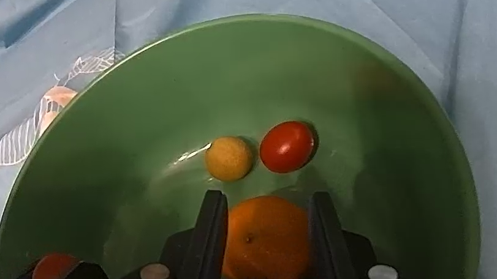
Query: Along the viewing direction, how far away is the dark red tomato at column 287, row 146?
A) 31 centimeters
B) 13 centimeters
C) 8 centimeters
D) 20 centimeters
Result: D
Query: How wide must the gripper open to fit around the small yellow fruit at column 229, row 157?
Result: 3 centimeters.
Query: Judging by the image, how wide do you think the dark red tomato at column 287, row 146 is?
A) 6 centimeters
B) 3 centimeters
Result: B
Query: Taking depth into account, what's the distance between the green bowl at column 116, row 177 and the small yellow fruit at column 229, row 157?
A) 7 centimeters
B) 16 centimeters
Result: A
